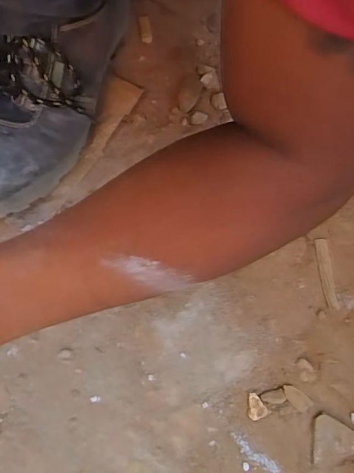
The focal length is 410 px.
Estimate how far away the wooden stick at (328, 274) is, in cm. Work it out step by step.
Endpoints: (319, 238), (333, 309)
Physical size: about 6.7 cm
Apparent size = sqrt((333 - 319)^2 + (309 - 238)^2) = 72 px
Depth = focal length * physical size / apparent size = 410 * 6.7 / 72 = 38.2 cm
